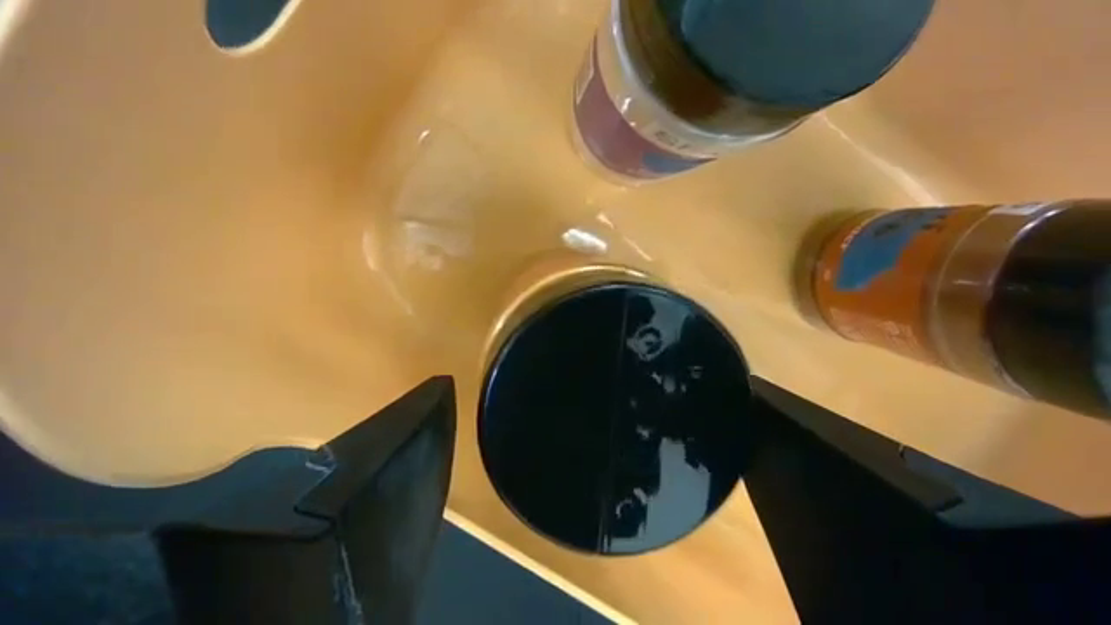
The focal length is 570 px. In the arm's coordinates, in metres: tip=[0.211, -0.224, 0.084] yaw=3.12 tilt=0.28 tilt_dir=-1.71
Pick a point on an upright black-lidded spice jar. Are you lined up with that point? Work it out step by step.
Upright black-lidded spice jar: pixel (611, 417)
Going straight down, the gripper lands at: (608, 403)
Offset right in the picture ≈ -0.001 m
Offset up in the picture ≈ 0.001 m
Picture right, in the arm's axes = (cos(yaw), sin(yaw)) = (cos(3.12), sin(3.12)) = (-1.000, 0.022)
Picture up, in the arm's axes = (-sin(yaw), cos(yaw)) = (-0.022, -1.000)
Move = offset right * picture right + offset up * picture up = -0.001 * (-1.000, 0.022) + 0.001 * (-0.022, -1.000) = (0.001, -0.001) m
New position = tip + move = (0.211, -0.224) + (0.001, -0.001) = (0.212, -0.225) m
Distance to move = sqrt(0.001^2 + (-0.001)^2) = 0.001 m
Lined up (within 0.02 m)? 0.001 < 0.02, so yes
